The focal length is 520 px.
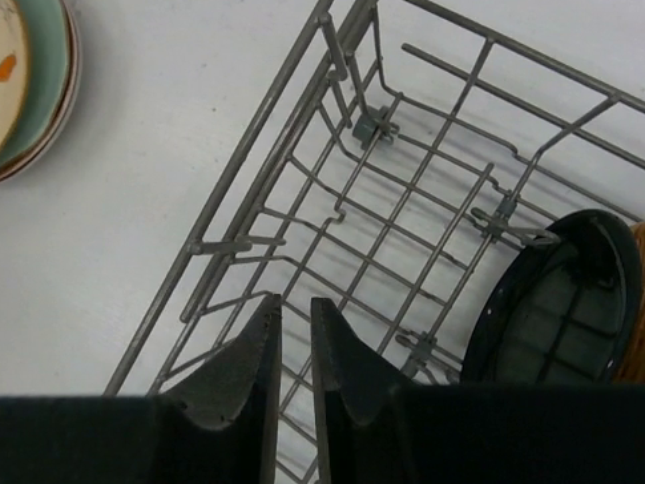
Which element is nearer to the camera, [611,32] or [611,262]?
[611,262]

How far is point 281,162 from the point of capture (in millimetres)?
207

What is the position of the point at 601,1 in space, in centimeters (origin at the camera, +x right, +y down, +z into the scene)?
(20.8, -17.9, 39.0)

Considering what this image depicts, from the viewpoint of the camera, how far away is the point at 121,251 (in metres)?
0.431

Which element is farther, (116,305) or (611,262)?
(116,305)

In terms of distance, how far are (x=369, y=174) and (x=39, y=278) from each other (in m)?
0.295

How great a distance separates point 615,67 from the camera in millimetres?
387

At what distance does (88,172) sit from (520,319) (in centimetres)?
35.7

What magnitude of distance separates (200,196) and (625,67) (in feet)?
1.105

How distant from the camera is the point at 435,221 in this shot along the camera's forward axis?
1.294 feet

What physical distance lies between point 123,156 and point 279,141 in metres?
0.288

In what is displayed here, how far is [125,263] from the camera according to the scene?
430 millimetres

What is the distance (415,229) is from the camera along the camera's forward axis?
0.396m

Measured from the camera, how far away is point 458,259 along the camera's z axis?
15.33 inches

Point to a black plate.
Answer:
[553, 306]

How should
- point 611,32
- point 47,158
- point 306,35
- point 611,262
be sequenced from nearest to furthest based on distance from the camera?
1. point 306,35
2. point 611,262
3. point 611,32
4. point 47,158

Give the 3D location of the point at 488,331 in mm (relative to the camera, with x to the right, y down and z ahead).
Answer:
(103, 55, 330)

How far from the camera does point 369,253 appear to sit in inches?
15.63
